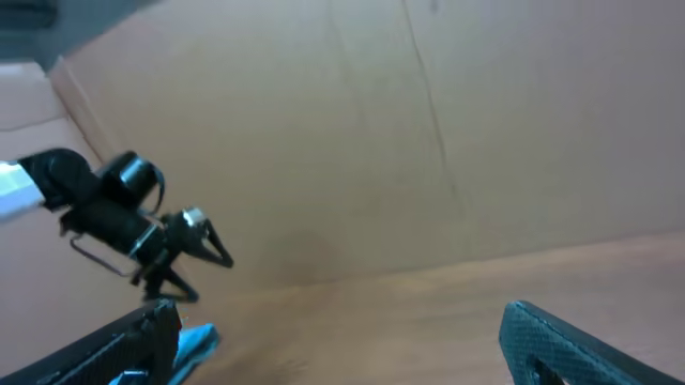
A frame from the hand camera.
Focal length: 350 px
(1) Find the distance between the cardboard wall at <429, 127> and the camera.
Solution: 66.3 centimetres
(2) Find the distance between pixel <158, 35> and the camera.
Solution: 78.5 centimetres
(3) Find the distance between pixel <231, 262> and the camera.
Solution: 51.7 centimetres
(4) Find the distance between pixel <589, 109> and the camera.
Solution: 56.5 centimetres
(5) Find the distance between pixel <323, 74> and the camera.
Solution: 69.1 centimetres
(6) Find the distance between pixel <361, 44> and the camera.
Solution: 64.8 centimetres
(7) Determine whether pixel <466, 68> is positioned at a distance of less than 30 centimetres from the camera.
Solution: no
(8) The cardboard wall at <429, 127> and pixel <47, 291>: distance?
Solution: 98.4 centimetres
